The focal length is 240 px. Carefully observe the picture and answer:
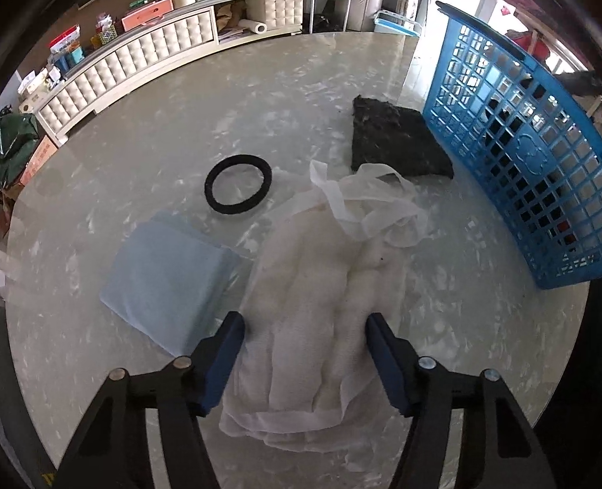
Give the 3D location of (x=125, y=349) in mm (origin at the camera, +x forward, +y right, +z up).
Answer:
(105, -107, -62)

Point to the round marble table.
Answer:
(144, 129)

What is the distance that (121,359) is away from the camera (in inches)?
4.02

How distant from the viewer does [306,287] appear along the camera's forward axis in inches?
4.08

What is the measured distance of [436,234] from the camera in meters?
0.139

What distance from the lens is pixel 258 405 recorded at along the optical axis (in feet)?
0.286

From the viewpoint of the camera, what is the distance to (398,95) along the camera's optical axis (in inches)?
7.98

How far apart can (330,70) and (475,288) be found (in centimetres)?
25.6

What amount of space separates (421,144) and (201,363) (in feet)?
0.654

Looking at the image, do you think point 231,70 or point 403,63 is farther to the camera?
point 403,63

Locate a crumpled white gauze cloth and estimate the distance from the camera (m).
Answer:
(318, 304), 0.101 m

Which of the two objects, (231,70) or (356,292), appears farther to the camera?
(231,70)

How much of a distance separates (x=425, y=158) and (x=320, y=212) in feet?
0.347

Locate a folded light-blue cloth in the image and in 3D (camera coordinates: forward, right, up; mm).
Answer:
[167,280], at (121, -77, -20)

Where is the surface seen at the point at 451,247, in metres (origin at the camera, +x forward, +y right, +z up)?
(0.136, 0.101, -0.001)

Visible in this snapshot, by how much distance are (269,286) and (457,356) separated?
120 millimetres

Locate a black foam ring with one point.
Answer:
(238, 184)

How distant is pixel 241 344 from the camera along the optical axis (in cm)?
9.8

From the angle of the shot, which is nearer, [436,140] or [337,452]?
[337,452]

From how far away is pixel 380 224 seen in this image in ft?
0.376

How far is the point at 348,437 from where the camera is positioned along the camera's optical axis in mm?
83

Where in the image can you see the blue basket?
(531, 148)
